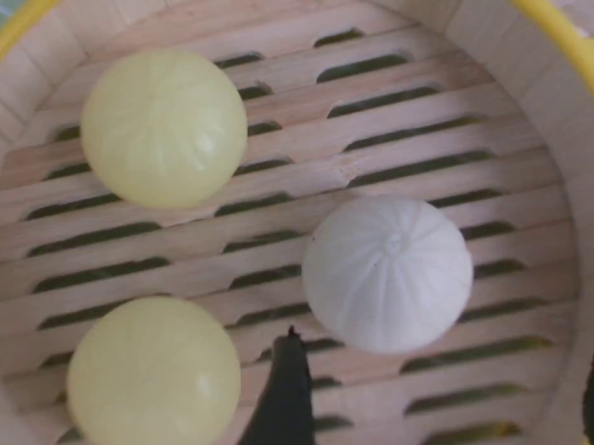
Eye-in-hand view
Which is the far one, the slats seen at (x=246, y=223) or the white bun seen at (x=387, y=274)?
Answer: The slats is farther.
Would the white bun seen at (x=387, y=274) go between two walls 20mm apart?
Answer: no
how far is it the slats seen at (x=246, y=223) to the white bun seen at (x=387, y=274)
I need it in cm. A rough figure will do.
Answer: approx 6cm
